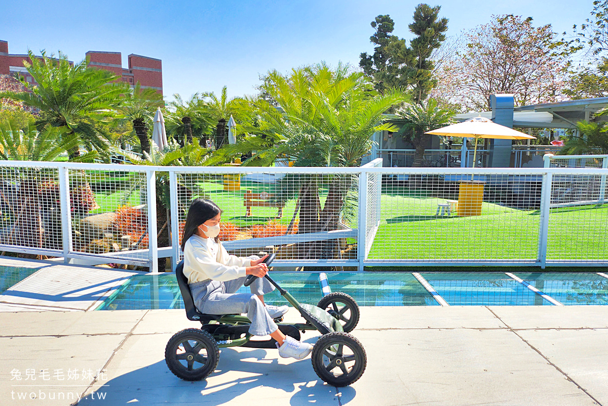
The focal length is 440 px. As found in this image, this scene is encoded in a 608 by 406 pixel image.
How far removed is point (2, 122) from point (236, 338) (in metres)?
7.53

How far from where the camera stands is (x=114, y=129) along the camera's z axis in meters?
25.5

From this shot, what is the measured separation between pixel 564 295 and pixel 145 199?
4.90m

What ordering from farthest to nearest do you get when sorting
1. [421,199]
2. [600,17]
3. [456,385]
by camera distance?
[600,17] > [421,199] > [456,385]

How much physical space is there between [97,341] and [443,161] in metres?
19.0

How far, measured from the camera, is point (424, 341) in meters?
3.53

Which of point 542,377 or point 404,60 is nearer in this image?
point 542,377

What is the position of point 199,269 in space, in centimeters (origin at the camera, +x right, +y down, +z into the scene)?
(-70, 44, 294)

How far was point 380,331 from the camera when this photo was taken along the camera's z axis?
12.2ft

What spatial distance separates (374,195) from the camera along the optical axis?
6793 millimetres

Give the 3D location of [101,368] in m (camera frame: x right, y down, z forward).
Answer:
(-1.43, 1.16, 3.09)

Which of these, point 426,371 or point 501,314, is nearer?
point 426,371

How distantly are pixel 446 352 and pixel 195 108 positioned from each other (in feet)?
80.6

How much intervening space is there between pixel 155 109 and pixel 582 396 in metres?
23.0

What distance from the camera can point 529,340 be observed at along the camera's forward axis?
357 centimetres

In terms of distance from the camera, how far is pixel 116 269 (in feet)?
17.8

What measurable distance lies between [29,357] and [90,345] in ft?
1.34

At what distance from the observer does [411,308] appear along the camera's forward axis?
4254 mm

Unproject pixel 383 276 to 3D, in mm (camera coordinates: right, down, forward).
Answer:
(982, 901, 5375)

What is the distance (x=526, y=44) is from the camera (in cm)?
3177

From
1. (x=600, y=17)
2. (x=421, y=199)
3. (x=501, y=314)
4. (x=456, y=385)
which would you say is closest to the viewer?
(x=456, y=385)

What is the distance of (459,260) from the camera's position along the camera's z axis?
560cm

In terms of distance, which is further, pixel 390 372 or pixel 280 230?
pixel 280 230
